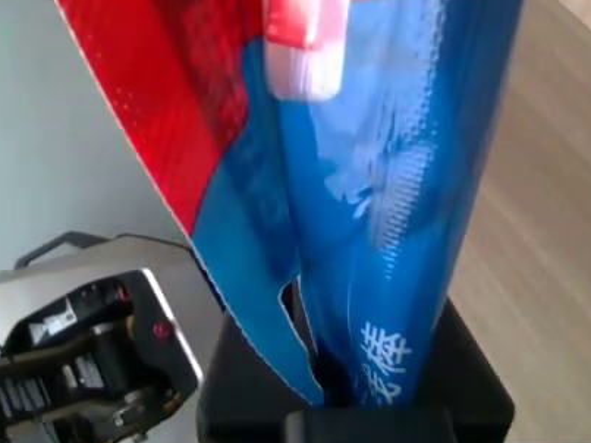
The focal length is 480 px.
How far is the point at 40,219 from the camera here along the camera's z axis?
1245mm

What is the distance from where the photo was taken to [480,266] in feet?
1.457

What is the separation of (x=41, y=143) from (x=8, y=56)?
1.088 feet

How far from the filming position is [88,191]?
4.173 feet

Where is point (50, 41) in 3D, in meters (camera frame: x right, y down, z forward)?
(-0.749, -0.551, 1.417)

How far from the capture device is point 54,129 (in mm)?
1328

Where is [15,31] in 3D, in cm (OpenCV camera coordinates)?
(-86.8, -59.0, 142.9)

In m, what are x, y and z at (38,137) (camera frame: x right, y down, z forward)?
(-0.725, -0.240, 1.322)

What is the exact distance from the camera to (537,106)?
496 millimetres

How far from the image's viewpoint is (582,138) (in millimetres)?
484

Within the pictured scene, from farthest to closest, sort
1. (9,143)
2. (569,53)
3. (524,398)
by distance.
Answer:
(9,143) > (569,53) > (524,398)

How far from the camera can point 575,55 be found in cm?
51.3

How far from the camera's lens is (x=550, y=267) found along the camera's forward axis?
444 millimetres

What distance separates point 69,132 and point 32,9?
0.478 m

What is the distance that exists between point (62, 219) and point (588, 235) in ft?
3.900

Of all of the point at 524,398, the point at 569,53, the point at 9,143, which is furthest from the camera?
the point at 9,143

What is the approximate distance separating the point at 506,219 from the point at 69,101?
128.5 centimetres

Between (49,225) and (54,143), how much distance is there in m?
0.244

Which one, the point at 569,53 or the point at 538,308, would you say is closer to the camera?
the point at 538,308

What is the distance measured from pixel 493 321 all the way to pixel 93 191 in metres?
1.119

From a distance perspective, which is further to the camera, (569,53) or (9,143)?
(9,143)

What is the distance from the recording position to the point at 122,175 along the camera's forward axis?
1.283 m
